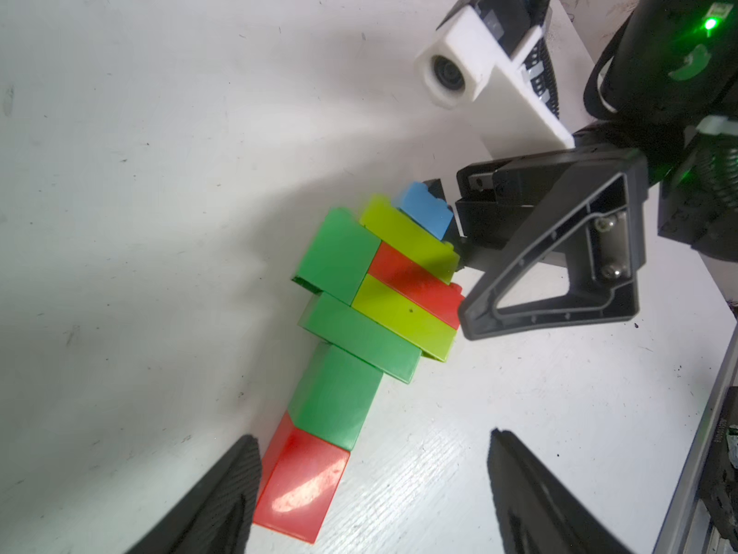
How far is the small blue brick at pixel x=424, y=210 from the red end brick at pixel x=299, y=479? Close to 5.8 inches.
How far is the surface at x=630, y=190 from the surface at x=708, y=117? Close to 2.9 inches.
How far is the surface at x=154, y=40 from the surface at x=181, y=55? Close to 0.6 inches.
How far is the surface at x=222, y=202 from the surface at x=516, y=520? Close to 7.8 inches.
